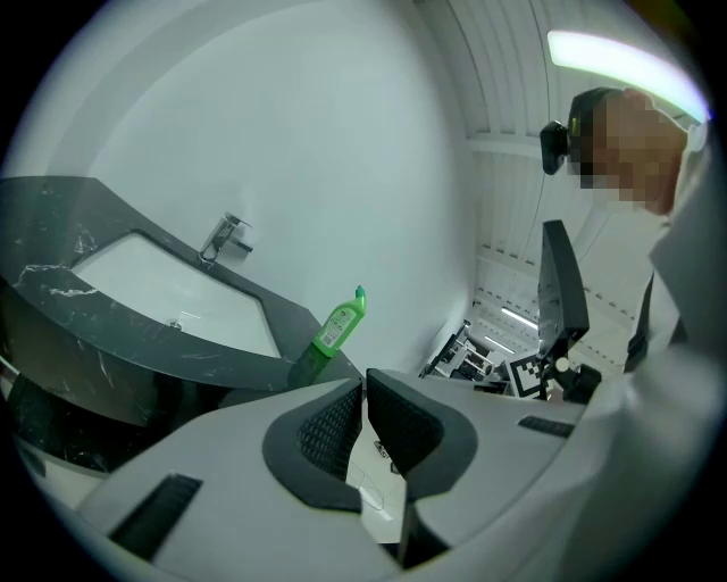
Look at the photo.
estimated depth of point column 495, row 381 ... 208mm.
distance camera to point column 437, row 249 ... 1474mm.
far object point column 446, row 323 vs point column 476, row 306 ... Point column 476, row 306.
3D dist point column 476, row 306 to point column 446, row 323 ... 2214mm.
